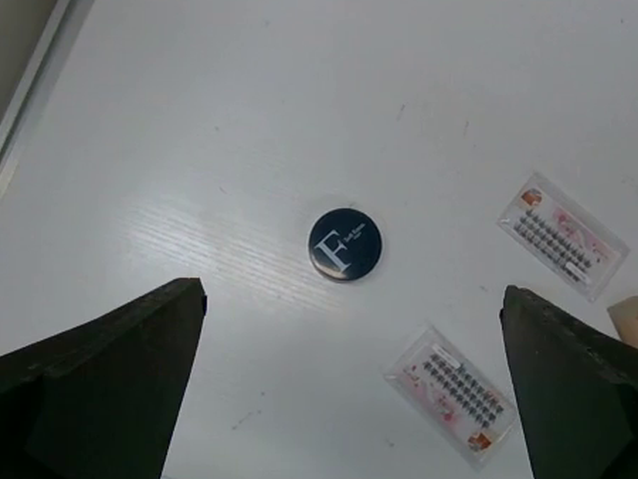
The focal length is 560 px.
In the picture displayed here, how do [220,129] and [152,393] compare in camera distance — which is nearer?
[152,393]

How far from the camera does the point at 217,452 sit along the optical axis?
0.480m

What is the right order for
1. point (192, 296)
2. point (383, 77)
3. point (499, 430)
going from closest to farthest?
point (192, 296) → point (499, 430) → point (383, 77)

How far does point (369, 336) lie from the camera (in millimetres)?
494

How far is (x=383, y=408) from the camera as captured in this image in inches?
19.12

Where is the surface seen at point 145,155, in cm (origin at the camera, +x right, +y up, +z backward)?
(-15.5, 7.6, -51.5)

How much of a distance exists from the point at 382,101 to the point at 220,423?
12.73 inches

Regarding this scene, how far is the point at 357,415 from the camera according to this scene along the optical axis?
1.591 ft

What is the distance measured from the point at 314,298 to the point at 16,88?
13.65 inches

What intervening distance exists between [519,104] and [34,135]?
45.0 centimetres

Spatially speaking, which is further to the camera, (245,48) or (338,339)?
(245,48)

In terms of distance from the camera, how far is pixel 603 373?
0.082 metres

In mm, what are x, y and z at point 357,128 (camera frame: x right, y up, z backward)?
(37, 104, -520)

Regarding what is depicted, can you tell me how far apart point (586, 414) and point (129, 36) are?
1.771 feet

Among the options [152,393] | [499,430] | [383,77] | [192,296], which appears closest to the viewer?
[152,393]

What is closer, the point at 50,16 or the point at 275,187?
the point at 275,187

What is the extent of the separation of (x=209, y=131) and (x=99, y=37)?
0.444 feet

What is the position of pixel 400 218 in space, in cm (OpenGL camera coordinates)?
(7.5, 1.9, -50.8)

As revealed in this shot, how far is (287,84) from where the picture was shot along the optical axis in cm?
52.6

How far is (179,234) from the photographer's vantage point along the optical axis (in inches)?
19.89

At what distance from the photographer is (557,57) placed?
1.750ft

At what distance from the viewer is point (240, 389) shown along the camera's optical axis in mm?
487

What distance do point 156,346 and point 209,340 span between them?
37.9 centimetres
